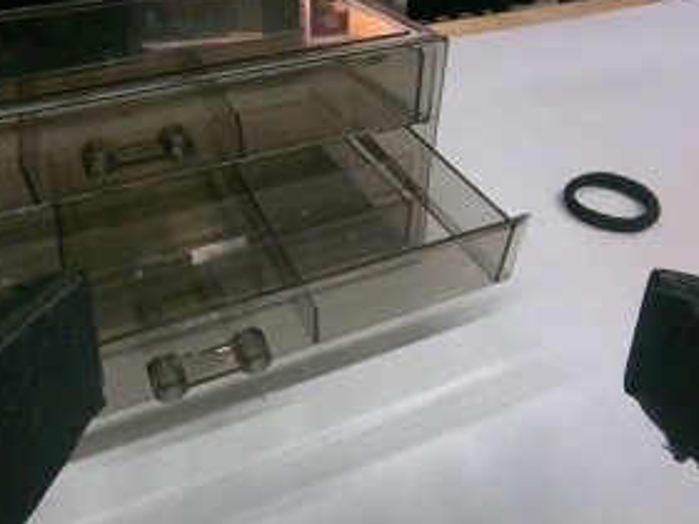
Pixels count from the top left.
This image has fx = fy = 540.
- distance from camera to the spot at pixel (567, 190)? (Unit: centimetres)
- I'd estimate 31.1 cm.
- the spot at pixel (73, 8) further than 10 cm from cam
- yes
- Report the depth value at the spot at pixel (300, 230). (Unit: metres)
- It's roughly 0.230 m from the lens.
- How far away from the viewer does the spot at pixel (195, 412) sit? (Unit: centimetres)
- The depth is 20.1 cm.
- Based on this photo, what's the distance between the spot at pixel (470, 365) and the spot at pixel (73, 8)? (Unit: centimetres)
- ~24.4 cm
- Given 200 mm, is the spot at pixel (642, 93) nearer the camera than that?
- no
